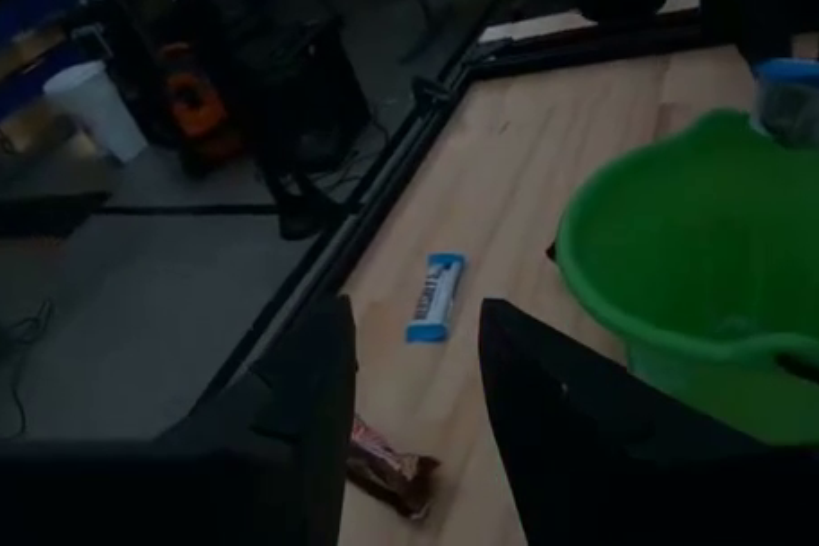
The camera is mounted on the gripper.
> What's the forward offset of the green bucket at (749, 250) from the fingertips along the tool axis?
21.2 cm
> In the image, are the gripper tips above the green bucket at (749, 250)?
no
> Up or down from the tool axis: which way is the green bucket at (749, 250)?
down
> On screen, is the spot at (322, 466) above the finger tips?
no
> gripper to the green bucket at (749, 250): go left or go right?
right
